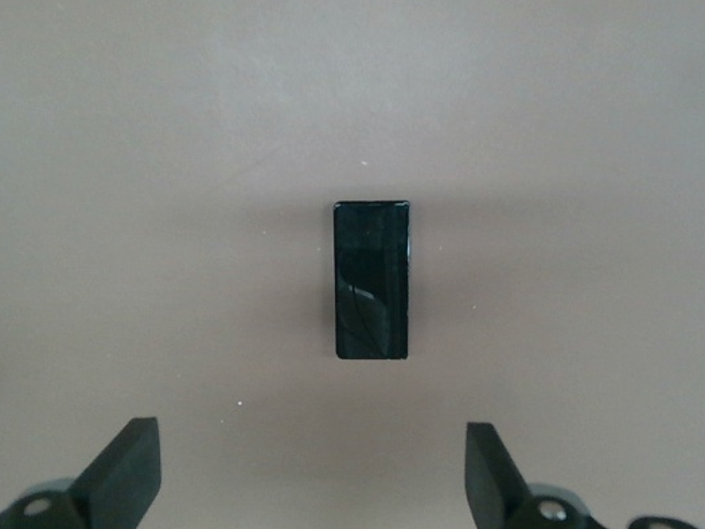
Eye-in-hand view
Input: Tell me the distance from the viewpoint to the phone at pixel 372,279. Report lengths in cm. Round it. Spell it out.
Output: Fifty centimetres.
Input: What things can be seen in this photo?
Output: A smartphone lying on a plain surface and the two fingers of a gripper are in view.
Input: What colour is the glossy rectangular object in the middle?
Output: Black
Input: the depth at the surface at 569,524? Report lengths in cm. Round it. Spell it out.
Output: Ten centimetres.
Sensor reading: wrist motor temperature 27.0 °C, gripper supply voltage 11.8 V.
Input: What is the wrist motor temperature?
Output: The wrist motor temperature is 27.0 °C.
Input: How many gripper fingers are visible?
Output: There are two gripper fingers visible.
